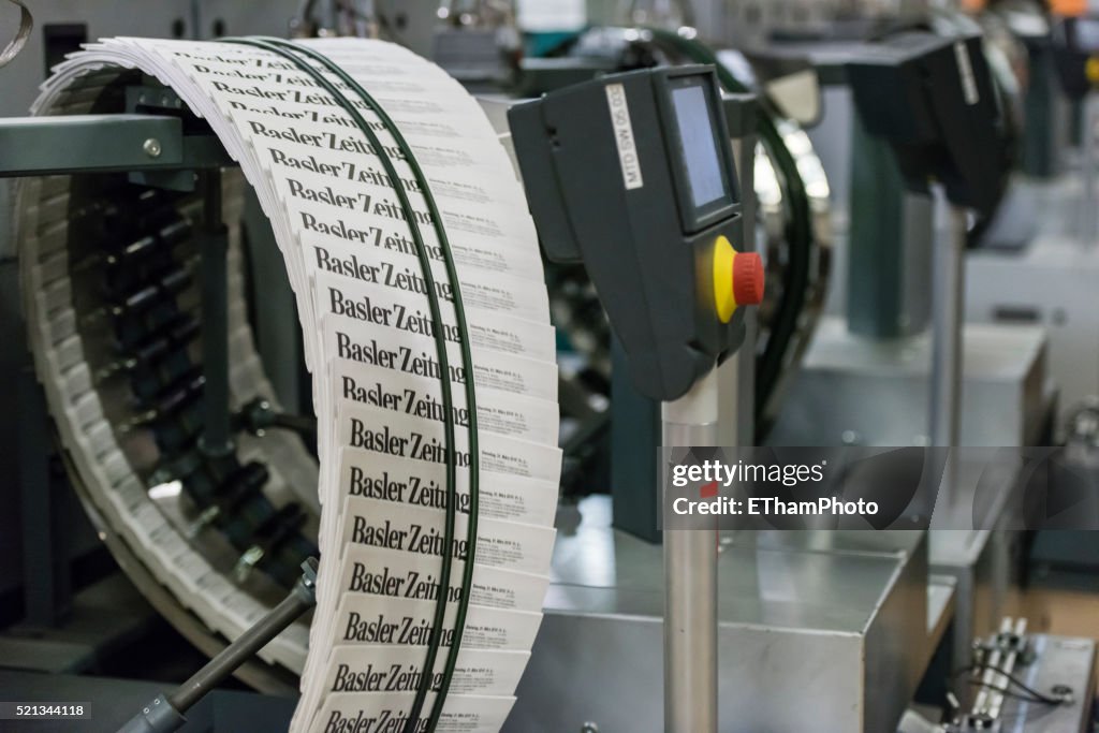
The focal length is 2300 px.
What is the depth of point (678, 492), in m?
1.703
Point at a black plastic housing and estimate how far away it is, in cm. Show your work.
Position in the image: (636, 218)
Edge pixels: (587, 83), (692, 382)
Size in pixels = √((692 − 587)² + (382 − 83)²) = 317 px
Real size ≈ 22.9 cm
Depth = focal length × real size / size in pixels = 2300 × 22.9 / 317 = 166.2 cm
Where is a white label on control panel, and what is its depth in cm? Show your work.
Position in the image: (625, 136)
Edge pixels: (613, 84), (634, 187)
Size in pixels = √((634 − 613)² + (187 − 84)²) = 105 px
Real size ≈ 7.5 cm
Depth = focal length × real size / size in pixels = 2300 × 7.5 / 105 = 164.3 cm
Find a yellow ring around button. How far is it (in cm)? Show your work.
Position in the image: (723, 279)
Edge pixels: (722, 235), (724, 322)
Size in pixels = √((724 − 722)² + (322 − 235)²) = 87 px
Real size ≈ 6.3 cm
Depth = focal length × real size / size in pixels = 2300 × 6.3 / 87 = 166.6 cm
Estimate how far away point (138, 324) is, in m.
2.376
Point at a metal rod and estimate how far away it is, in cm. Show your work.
Position in the image: (948, 342)
Edge pixels: (946, 497), (952, 204)
Size in pixels = √((952 − 946)² + (497 − 204)²) = 293 px
Real size ≈ 35.6 cm
Depth = focal length × real size / size in pixels = 2300 × 35.6 / 293 = 279.5 cm
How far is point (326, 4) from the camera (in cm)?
243.5
